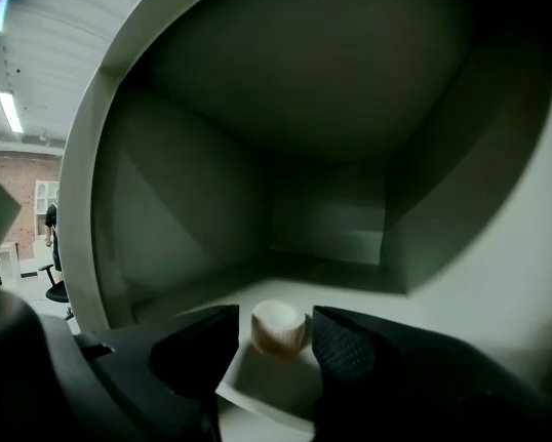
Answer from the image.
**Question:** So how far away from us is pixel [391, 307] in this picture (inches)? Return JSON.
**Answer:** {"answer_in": 5.9}

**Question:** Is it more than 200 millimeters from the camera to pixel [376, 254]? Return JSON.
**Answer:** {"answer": true}

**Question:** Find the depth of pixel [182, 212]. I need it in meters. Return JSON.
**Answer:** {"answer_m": 0.178}

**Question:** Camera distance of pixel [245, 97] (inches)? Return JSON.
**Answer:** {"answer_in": 5.8}

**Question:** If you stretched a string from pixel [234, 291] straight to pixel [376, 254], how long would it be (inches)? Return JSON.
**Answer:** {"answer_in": 12.5}

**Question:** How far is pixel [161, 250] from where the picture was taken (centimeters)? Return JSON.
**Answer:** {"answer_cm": 15.2}

